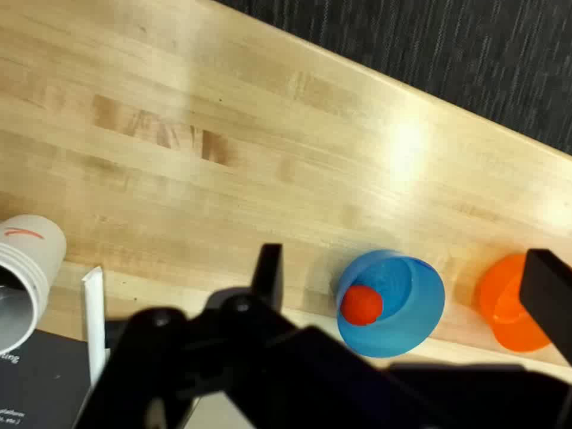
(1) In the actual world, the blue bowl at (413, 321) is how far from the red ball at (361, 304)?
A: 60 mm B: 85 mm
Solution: B
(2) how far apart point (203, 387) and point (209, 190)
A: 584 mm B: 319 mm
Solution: B
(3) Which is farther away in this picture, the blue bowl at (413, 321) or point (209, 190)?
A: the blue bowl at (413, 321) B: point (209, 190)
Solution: A
